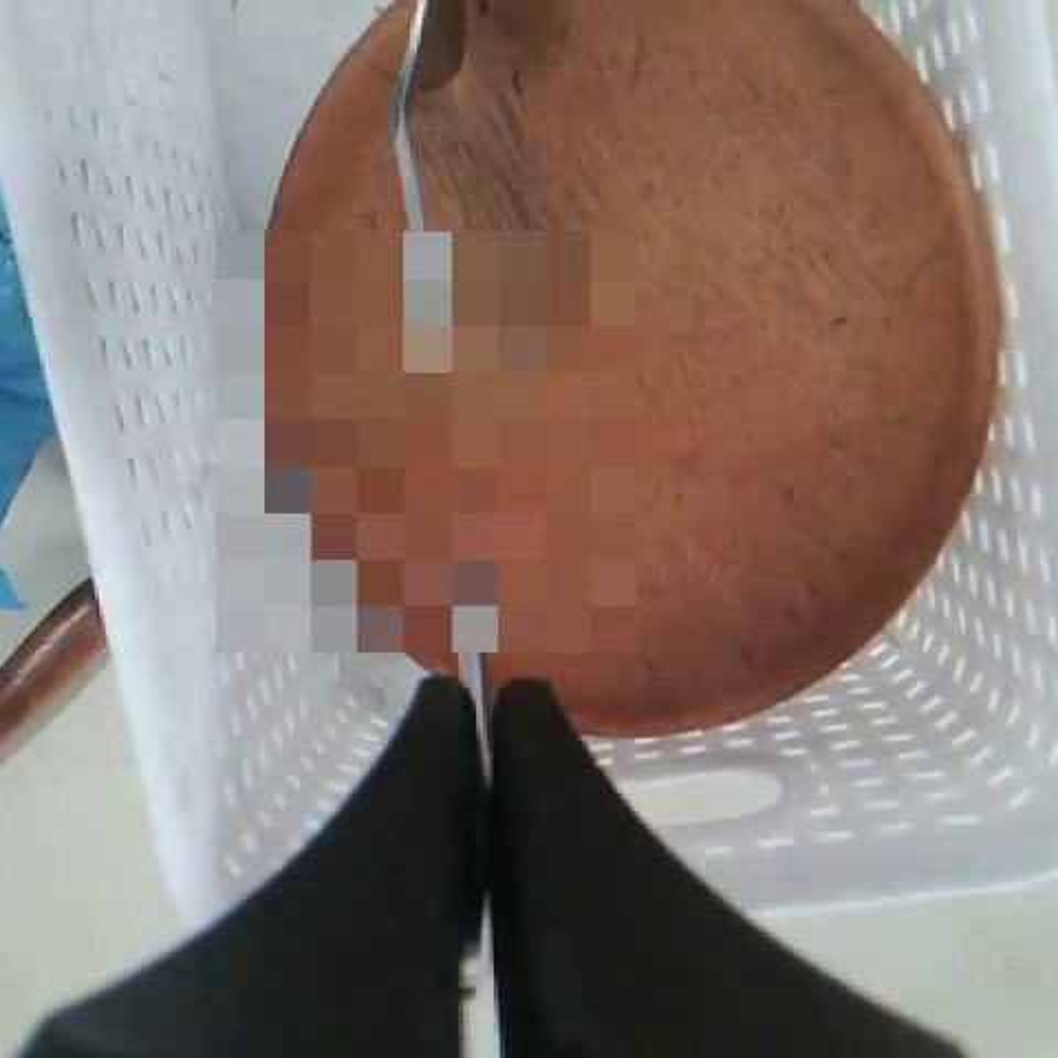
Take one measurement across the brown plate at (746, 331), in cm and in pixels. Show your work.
Physical span ≈ 14.3 cm
Edges: (265, 369), (997, 369)
Span in the image = 997 - 265 = 732 px
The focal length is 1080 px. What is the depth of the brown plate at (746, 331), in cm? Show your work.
Distance from the camera = focal length · physical span / span in the image = 1080 · 14.3 / 732 = 21.1 cm
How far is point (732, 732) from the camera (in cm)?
21.8
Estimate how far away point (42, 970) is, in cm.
28.4
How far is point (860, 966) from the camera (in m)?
0.26
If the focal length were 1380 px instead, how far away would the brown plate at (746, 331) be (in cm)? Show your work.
Distance from the camera = focal length · physical span / span in the image = 1380 · 14.3 / 732 = 27.0 cm
